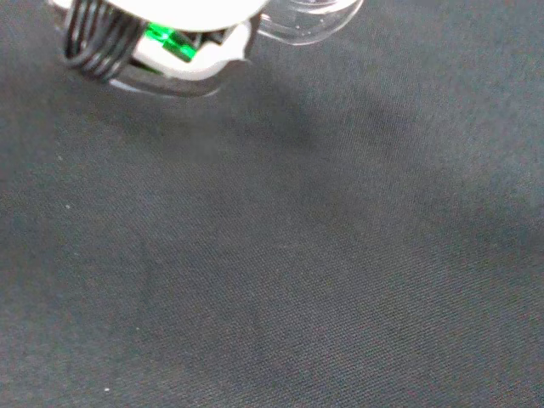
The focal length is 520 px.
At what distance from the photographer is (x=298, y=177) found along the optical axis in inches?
6.60

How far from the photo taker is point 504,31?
0.207 metres

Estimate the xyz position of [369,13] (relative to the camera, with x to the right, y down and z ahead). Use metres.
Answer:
(0.036, -0.073, 0.198)

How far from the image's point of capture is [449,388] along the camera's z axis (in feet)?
0.492

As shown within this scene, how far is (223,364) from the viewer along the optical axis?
14.2cm

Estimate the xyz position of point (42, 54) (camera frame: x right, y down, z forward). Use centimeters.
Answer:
(-7.4, -4.8, 16.8)

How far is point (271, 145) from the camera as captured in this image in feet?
0.559

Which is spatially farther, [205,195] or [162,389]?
[205,195]

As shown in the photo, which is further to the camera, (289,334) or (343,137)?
(343,137)

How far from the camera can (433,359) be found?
6.00 inches

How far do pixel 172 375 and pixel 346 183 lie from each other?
7.9 centimetres

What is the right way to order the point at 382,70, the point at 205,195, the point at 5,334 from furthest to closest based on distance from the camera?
the point at 382,70, the point at 205,195, the point at 5,334

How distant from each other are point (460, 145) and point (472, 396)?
3.27 inches

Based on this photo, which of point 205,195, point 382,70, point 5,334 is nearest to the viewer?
point 5,334

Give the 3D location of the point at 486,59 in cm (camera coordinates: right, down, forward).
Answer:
(8.1, -5.6, 20.0)

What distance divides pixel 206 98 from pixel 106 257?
2.42 inches

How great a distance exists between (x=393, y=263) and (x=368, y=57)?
0.255 feet

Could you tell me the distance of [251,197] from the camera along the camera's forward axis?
162mm

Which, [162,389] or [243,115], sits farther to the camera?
[243,115]

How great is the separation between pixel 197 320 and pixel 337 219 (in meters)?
0.053

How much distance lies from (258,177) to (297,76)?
0.042 meters

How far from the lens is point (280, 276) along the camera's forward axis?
0.154 m

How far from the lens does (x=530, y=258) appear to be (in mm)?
171
